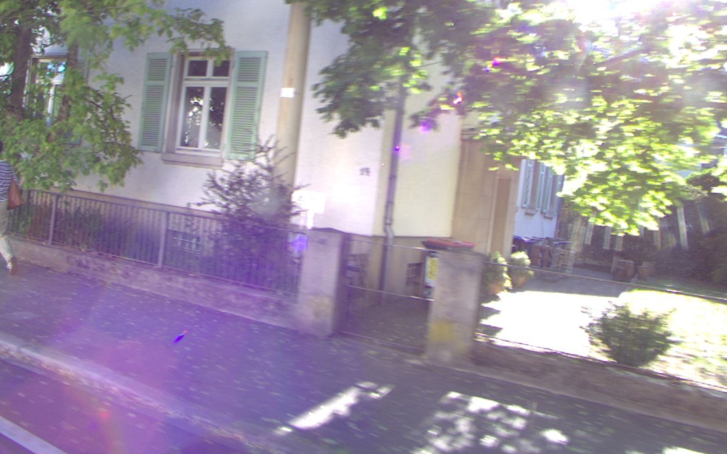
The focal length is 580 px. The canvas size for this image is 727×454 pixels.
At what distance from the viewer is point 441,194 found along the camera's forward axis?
10703mm

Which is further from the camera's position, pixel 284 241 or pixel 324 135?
pixel 324 135

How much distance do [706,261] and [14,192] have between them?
826 inches

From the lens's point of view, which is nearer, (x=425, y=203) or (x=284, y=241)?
(x=284, y=241)

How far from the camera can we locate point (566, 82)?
4.51 metres

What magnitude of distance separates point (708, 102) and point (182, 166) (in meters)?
7.94

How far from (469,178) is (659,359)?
6.22 meters

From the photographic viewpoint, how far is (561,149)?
8544mm

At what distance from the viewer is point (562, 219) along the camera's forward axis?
26.7 m

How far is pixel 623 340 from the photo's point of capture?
18.1 ft

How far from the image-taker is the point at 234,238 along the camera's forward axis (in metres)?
7.18

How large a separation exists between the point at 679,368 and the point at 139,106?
930 centimetres

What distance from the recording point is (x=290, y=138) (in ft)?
23.8

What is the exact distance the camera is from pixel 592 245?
2518cm

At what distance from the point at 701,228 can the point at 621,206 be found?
15159 millimetres

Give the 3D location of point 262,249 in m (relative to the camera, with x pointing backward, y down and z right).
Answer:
(-6.78, 0.26, -1.21)

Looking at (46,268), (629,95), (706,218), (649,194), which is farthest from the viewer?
(706,218)

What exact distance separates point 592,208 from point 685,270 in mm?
14804

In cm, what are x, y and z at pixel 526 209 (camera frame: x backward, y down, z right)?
(-1741, -51, 482)

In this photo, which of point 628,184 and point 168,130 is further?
point 168,130

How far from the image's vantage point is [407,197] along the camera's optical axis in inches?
365

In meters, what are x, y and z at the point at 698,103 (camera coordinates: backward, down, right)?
(-4.43, -0.90, 2.50)

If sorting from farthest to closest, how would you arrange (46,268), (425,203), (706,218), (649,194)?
(706,218)
(425,203)
(46,268)
(649,194)
